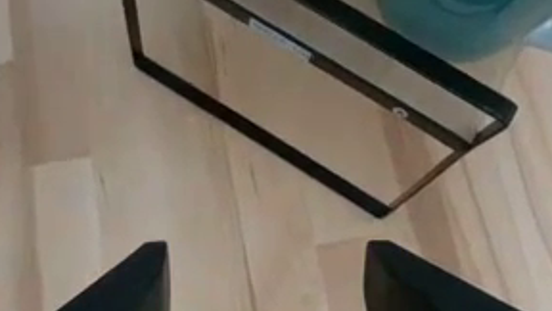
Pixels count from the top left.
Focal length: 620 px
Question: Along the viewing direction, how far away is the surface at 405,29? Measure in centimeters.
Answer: 29.3

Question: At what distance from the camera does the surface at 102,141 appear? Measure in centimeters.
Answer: 42.0

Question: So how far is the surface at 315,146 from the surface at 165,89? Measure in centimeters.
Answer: 11.3

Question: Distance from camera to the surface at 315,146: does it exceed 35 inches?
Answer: no

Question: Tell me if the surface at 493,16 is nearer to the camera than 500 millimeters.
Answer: yes

